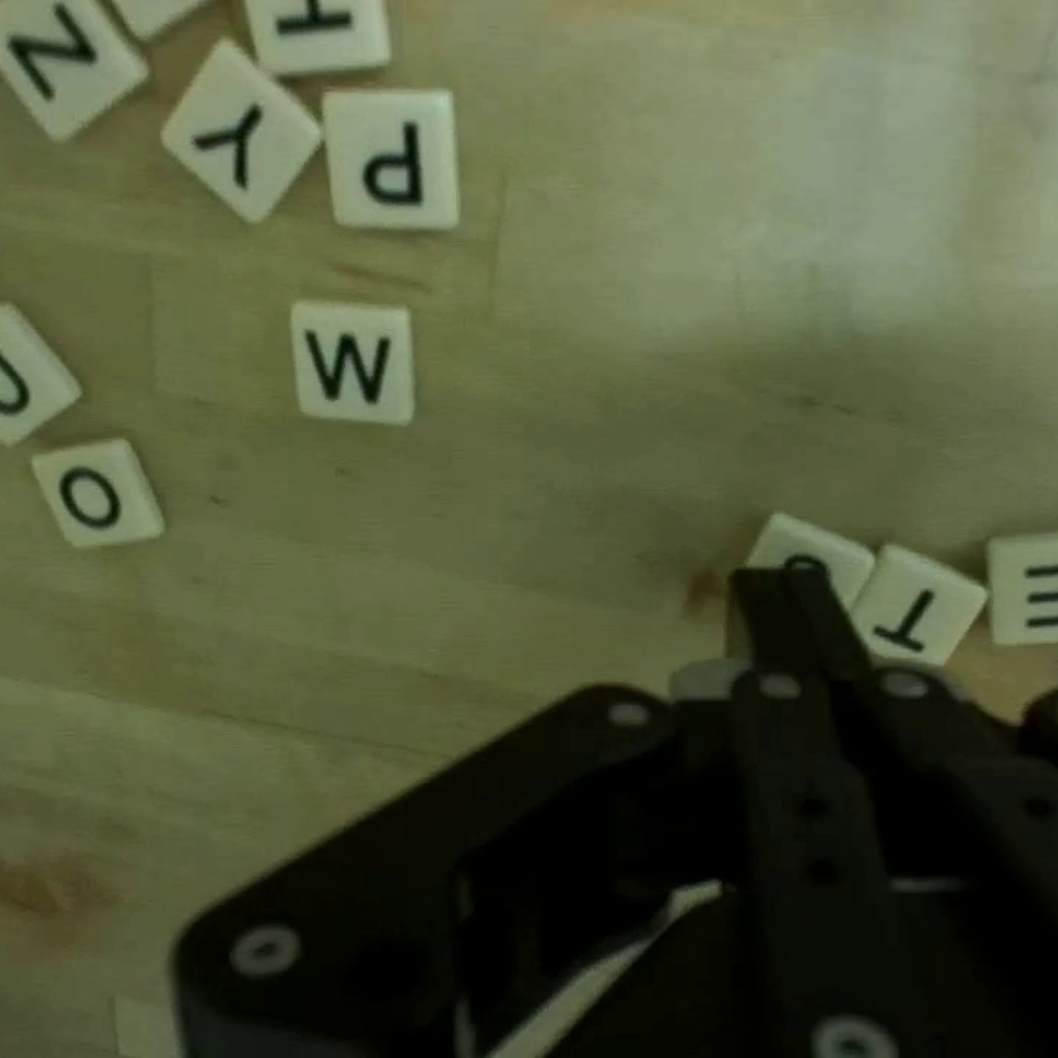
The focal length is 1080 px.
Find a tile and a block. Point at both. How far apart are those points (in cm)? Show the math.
Tile: at (5, 372), depth: about 18.2 cm
Block: at (240, 137), depth: about 15.7 cm
Offset across the image: about 5.6 cm
Depth offset = 18.2 - 15.7 = 2.5 cm
Distance = sqrt(offset across the image^2 + depth offset^2) = sqrt(5.6^2 + 2.5^2) = 6.1 cm
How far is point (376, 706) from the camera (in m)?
0.210
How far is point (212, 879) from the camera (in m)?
0.241
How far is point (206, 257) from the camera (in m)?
0.171
